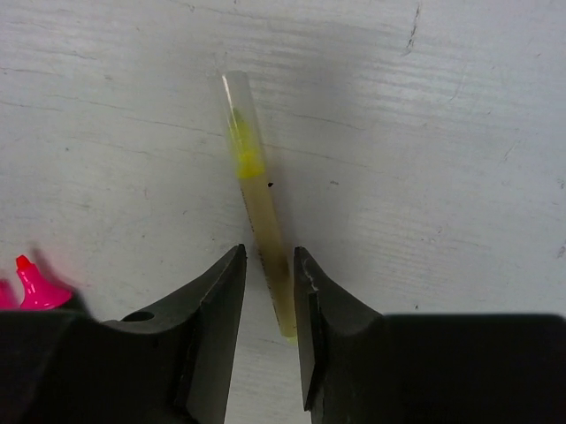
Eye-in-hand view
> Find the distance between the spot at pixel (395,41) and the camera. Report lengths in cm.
12.2 cm
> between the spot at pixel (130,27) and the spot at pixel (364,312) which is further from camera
The spot at pixel (130,27)
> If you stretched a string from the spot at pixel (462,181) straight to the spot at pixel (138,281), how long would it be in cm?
15.2 cm
